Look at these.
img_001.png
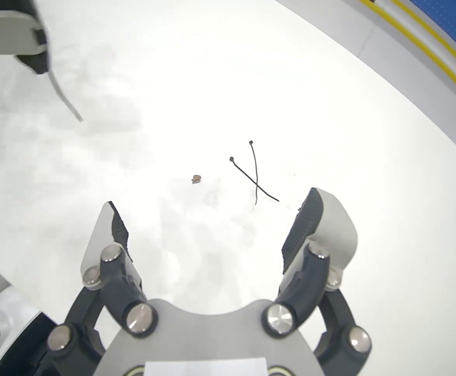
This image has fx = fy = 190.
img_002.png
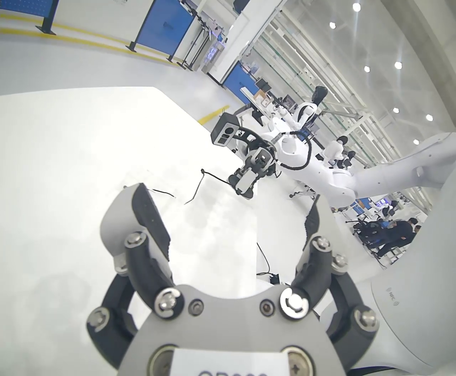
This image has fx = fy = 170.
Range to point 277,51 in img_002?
4.854 m
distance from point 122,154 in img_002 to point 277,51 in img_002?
6.208 m
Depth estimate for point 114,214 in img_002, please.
0.082 m
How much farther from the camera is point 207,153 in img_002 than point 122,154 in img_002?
0.267 m
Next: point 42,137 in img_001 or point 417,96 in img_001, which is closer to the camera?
point 42,137 in img_001
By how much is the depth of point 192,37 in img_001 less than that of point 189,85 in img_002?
3.349 m
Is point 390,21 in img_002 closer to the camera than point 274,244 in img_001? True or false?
false
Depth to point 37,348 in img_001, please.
0.421 m
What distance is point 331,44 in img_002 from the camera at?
4.226 m
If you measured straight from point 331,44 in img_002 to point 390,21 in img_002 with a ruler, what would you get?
1.417 m
